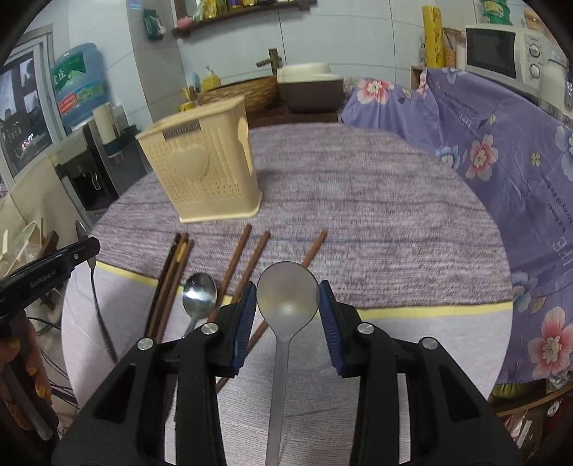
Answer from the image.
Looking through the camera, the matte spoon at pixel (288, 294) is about 11.5 centimetres away.
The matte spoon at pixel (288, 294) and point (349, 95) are 81.7 centimetres apart.
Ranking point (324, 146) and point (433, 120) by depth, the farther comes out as point (433, 120).
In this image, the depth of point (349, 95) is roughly 68.5 centimetres.
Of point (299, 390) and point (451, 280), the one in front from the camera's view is point (299, 390).
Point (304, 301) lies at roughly 11.4 centimetres from the camera.
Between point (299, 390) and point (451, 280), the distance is 18.5 centimetres.
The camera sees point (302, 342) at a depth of 17.4 centimetres.
